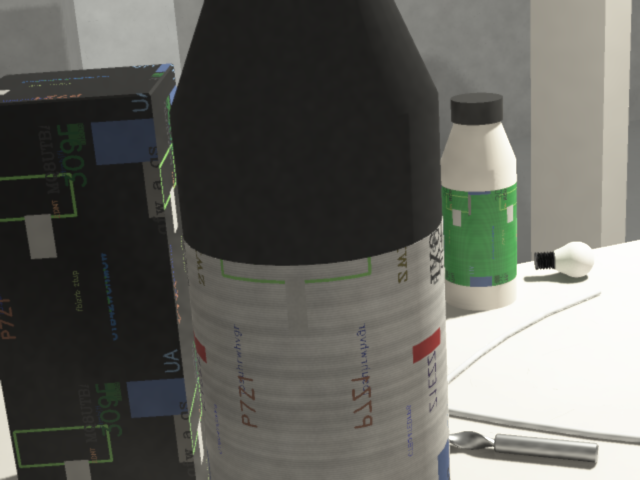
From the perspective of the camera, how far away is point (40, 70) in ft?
10.901

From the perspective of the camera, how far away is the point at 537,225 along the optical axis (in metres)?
1.918

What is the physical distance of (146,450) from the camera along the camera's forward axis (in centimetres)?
40.6

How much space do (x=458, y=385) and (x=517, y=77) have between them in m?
3.524

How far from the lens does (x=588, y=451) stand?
449mm

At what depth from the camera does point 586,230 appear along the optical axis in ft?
5.794

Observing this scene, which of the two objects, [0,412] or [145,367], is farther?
[0,412]

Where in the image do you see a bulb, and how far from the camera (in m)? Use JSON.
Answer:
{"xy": [567, 259], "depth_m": 0.652}

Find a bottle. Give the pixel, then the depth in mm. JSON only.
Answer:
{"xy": [479, 206], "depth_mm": 600}

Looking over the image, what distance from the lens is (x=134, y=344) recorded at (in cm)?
39.2

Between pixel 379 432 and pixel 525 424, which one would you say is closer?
pixel 379 432

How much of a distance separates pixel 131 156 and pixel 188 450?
119 millimetres

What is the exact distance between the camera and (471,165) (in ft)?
1.952

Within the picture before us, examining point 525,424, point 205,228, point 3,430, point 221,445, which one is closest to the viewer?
point 205,228

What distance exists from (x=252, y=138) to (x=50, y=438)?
195mm

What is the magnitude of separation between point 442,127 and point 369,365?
11.953 feet

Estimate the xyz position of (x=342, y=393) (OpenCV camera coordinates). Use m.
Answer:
(0.006, 0.042, 0.283)

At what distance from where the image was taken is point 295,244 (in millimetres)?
269

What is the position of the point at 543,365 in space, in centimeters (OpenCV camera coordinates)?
(11.7, 6.6, 54.5)
